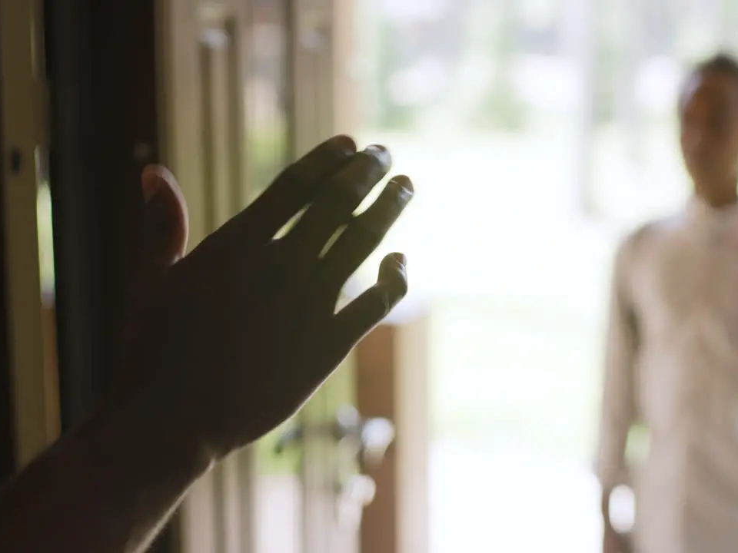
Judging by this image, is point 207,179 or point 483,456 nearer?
point 207,179

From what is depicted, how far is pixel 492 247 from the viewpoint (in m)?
4.29

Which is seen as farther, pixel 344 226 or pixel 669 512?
pixel 669 512

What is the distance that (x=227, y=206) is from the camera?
1.13 m

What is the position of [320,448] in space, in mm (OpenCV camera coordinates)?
(-74, 262, 1411)

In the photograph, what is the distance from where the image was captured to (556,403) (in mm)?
4079

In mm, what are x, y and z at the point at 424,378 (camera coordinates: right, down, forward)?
(124, 226, 2046)

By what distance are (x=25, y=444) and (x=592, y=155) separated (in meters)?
3.25

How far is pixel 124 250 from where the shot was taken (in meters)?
1.01

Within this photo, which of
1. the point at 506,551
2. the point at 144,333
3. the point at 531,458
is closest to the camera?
the point at 144,333

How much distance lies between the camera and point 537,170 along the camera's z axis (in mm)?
4043

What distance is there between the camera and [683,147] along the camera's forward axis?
1.41m

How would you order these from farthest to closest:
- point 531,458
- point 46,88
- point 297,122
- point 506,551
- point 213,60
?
point 531,458 → point 506,551 → point 297,122 → point 213,60 → point 46,88

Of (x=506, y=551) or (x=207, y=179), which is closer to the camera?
(x=207, y=179)

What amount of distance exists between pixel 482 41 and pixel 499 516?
1.96 m

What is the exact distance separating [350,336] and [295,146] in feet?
2.87

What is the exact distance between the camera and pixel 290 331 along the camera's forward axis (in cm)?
45

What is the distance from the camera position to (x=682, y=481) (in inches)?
54.1

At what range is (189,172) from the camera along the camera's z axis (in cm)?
103

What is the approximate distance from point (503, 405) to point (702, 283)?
2790 millimetres

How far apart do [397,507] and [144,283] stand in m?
1.50

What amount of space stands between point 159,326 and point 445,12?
3.61 m

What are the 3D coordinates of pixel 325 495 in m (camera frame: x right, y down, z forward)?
(-0.07, 0.34, 1.43)
